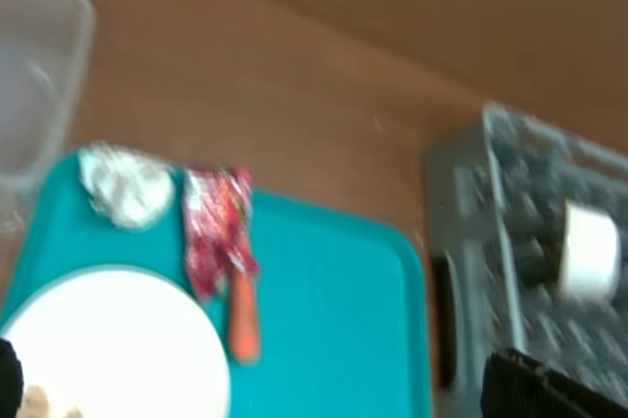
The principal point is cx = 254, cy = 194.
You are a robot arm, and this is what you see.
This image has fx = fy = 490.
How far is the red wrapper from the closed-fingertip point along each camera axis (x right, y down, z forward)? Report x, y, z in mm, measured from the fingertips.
(-34, -29, 373)
